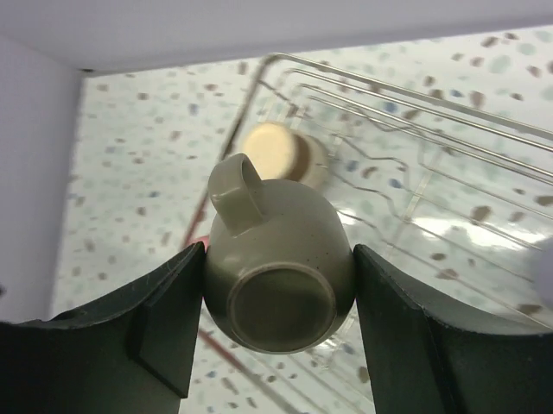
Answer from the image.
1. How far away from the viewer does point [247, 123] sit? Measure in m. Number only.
0.487
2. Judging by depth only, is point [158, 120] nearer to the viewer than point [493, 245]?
no
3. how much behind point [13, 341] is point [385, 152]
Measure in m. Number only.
0.352
